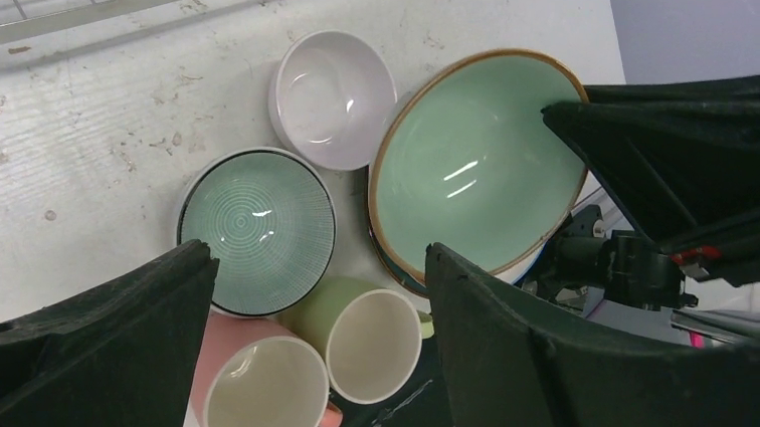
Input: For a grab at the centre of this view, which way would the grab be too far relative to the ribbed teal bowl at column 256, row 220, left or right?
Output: right
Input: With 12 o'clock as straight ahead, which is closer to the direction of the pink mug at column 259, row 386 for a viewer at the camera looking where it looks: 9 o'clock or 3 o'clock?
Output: 9 o'clock
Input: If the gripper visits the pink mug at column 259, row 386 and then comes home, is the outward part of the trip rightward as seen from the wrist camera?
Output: no
